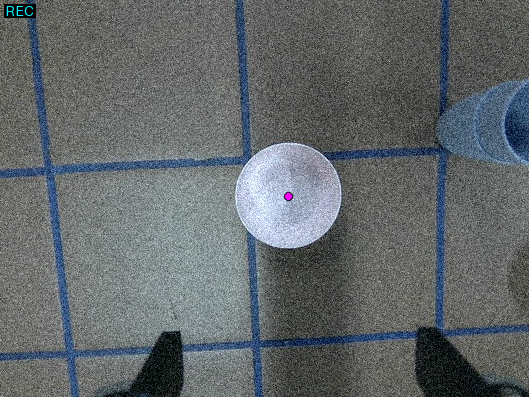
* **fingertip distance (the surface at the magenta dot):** 13 inches
